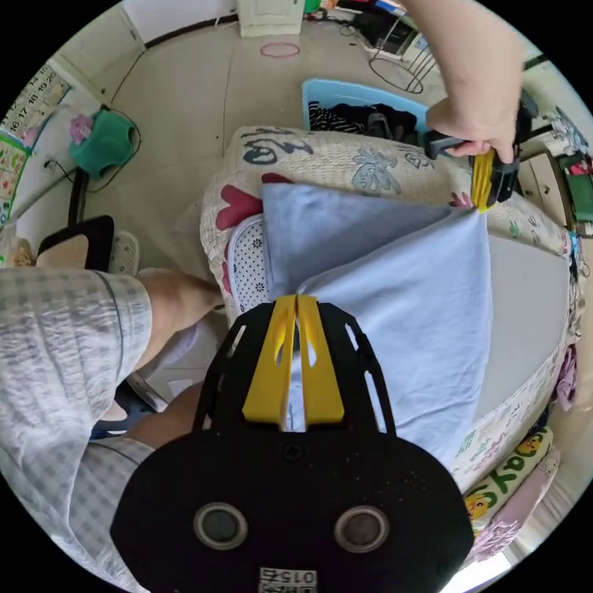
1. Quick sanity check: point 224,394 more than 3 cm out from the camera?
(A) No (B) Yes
B
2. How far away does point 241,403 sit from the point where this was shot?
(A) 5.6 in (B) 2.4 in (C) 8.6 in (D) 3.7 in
B
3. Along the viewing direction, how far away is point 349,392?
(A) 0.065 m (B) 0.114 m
A
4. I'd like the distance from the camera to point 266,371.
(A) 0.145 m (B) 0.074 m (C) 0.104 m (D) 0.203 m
B
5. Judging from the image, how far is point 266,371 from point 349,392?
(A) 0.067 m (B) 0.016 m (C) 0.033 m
C
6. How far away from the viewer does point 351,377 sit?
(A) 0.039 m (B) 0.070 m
B
